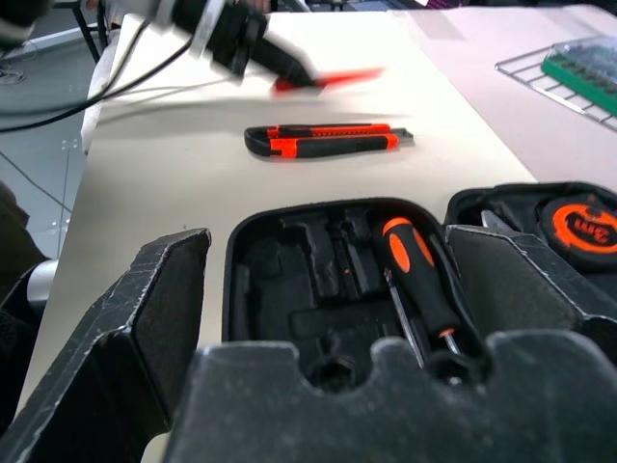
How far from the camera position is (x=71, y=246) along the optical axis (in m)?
0.259

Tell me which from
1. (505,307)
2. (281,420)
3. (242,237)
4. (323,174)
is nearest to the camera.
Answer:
(281,420)

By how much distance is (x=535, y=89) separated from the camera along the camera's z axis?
1.442 ft

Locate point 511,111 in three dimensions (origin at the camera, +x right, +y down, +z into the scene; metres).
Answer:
(0.217, -0.123, 0.406)

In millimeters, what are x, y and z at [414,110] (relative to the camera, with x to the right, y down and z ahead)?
(111, -121, 396)

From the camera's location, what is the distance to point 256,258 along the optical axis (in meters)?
0.243

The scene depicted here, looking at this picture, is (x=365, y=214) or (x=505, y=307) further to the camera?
(x=365, y=214)

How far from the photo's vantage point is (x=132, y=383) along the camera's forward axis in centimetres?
6.0

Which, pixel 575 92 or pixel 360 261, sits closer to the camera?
pixel 360 261

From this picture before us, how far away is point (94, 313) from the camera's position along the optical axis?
0.061m

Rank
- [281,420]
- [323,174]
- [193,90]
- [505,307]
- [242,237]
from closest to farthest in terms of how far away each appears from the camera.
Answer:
[281,420], [505,307], [242,237], [323,174], [193,90]

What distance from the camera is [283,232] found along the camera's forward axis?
252 mm

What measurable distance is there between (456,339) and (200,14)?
0.292 m

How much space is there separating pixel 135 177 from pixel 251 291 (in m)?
0.158

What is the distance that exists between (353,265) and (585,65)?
394mm

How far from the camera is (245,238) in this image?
24.0 centimetres

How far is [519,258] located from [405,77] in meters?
0.421

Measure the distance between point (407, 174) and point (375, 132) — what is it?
0.053 metres

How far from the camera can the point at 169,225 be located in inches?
10.82

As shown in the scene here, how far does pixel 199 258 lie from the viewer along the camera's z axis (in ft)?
0.306

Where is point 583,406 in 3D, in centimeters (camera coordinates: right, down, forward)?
(3.1, 2.0, 4.3)

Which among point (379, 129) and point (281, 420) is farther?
point (379, 129)

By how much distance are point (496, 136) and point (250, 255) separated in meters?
0.276
